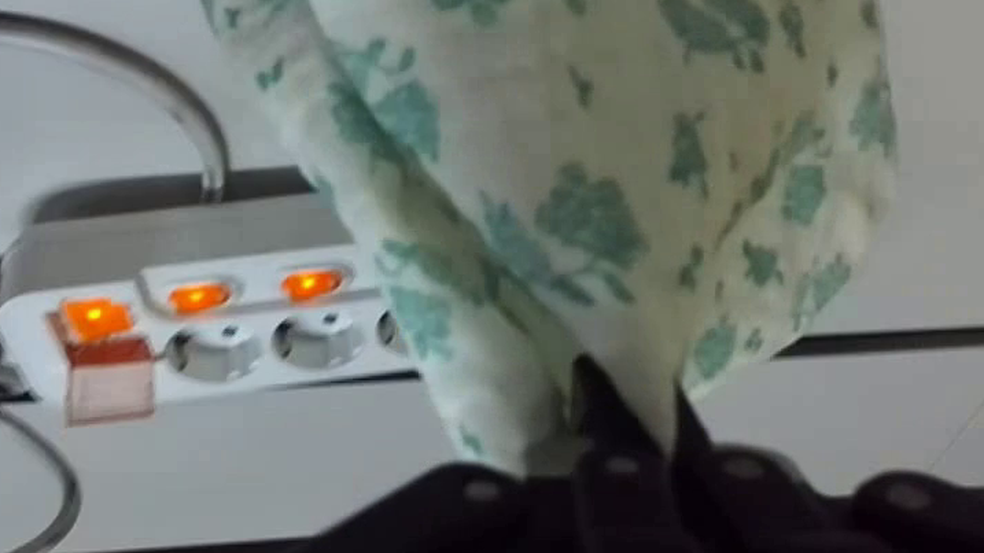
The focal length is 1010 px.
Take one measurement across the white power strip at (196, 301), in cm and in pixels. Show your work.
Actual span ≈ 7.7 cm
Opposite edges: (186, 208), (208, 396)
Span in pixels = √((208 − 186)² + (396 − 208)²) = 189 px
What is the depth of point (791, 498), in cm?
12.2
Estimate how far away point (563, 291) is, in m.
0.15
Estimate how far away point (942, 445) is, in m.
0.64
